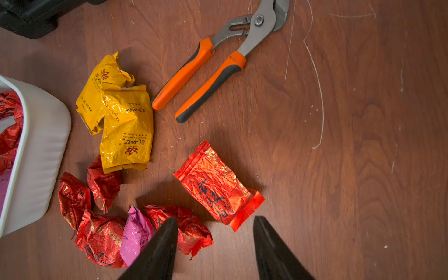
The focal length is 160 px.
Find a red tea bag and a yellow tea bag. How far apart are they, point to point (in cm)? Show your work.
Red tea bag: pixel (209, 180), depth ≈ 17.6 cm
Yellow tea bag: pixel (126, 142), depth ≈ 19.2 cm
Offset in the image plane ≈ 10.9 cm
Depth offset = 19.2 - 17.6 = 1.6 cm
Distance = √(offset in the image plane² + depth offset²) = √(10.9² + 1.6²) = 11.0 cm
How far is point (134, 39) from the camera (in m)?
0.237
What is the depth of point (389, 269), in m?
0.155
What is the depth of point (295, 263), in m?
0.061
